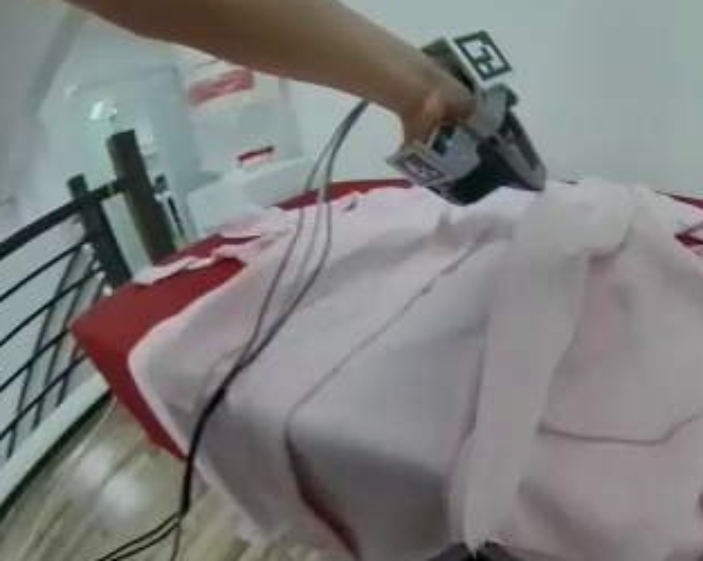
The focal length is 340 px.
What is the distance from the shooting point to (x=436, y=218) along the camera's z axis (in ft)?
1.56

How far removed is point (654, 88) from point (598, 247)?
0.58m

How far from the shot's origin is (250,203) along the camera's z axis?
916 mm

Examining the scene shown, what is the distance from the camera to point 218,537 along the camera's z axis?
35.36 inches

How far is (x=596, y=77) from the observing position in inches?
23.05

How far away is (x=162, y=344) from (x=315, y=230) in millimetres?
254

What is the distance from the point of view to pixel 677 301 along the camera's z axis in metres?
0.18

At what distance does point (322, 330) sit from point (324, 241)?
217 mm

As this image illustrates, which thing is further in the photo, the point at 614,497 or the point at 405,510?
the point at 405,510

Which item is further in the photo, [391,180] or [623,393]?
[391,180]

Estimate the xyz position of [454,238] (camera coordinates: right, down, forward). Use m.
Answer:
(0.116, -0.052, 0.391)

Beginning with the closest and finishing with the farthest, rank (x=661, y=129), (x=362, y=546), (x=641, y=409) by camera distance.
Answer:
1. (x=641, y=409)
2. (x=362, y=546)
3. (x=661, y=129)

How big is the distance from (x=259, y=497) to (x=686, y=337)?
0.34 meters

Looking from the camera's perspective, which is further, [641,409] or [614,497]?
[641,409]

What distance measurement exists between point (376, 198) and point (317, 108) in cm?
58.0

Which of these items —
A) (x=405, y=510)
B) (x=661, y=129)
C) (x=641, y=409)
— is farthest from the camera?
(x=661, y=129)

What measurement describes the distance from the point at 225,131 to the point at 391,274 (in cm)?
81.3

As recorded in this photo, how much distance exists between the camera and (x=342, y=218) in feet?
1.78

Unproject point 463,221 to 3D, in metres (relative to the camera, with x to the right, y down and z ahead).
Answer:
(0.140, -0.082, 0.437)

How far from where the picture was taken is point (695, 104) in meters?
0.47

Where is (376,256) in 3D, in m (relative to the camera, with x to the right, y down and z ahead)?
(0.027, -0.027, 0.396)

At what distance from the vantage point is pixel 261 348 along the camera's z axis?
273 millimetres

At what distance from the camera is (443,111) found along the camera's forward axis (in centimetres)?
31.6
